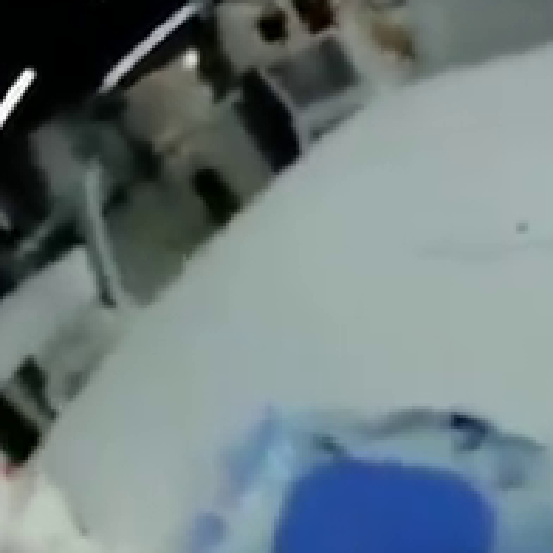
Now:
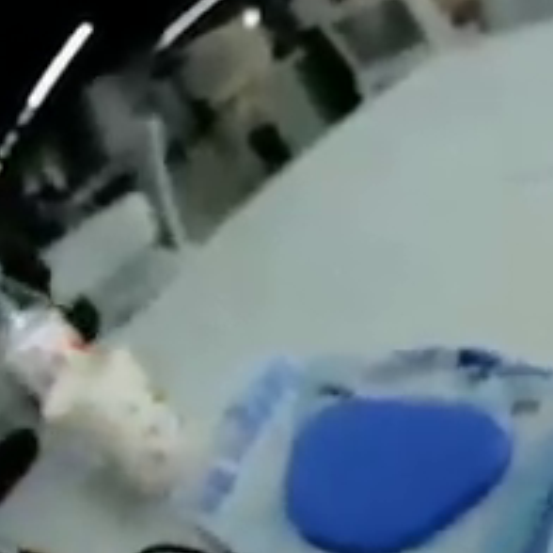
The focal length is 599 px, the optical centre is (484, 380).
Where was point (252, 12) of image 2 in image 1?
[192, 53]
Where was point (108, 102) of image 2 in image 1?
[52, 147]
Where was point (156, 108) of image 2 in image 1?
[99, 154]
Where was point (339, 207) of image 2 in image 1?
[263, 292]
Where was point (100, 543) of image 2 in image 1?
out of view
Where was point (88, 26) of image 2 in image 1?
[31, 72]
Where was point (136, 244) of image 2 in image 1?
[80, 301]
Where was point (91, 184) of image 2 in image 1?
[37, 233]
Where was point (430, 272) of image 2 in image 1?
[348, 384]
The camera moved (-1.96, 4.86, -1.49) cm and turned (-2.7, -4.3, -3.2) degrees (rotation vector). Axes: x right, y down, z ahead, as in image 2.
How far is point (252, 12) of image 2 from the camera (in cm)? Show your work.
Same point in image 1: (192, 53)
Lens distortion: too large to triangulate
Estimated depth ~ 337.9 cm
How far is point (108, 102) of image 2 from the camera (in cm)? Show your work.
Same point in image 1: (52, 147)
Lens distortion: too large to triangulate
Estimated depth ~ 365.9 cm
